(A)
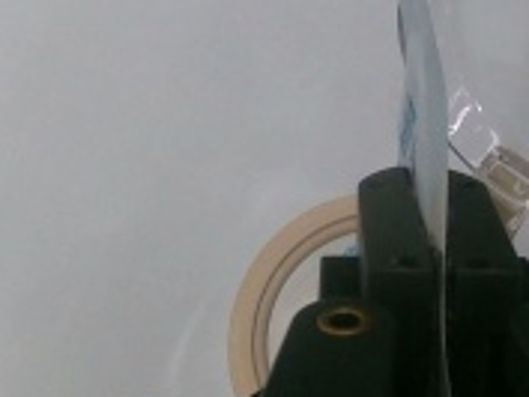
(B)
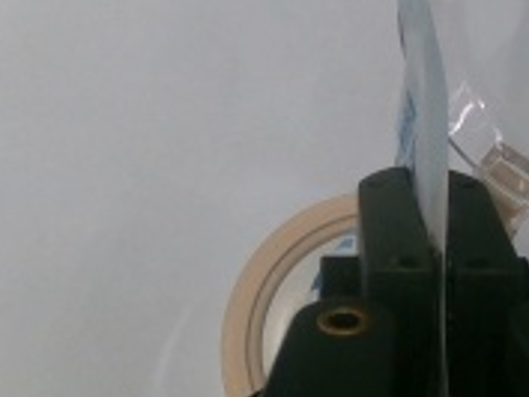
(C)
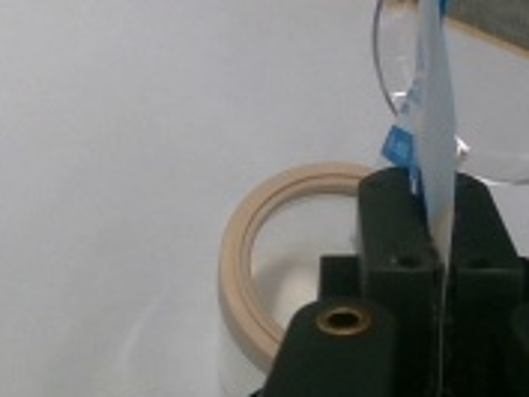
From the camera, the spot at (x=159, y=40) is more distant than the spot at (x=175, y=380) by 103 mm.
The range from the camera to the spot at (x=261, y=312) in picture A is 167 mm.
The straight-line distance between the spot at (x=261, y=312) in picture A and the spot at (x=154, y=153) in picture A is 138 mm.
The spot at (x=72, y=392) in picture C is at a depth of 273 mm.
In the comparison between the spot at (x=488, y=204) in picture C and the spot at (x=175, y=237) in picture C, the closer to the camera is the spot at (x=488, y=204) in picture C.
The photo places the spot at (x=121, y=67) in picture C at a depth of 368 mm.
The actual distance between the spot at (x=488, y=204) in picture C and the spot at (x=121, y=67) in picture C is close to 293 mm.
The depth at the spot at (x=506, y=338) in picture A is 74 mm.
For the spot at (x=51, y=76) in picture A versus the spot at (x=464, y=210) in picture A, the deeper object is the spot at (x=51, y=76) in picture A.
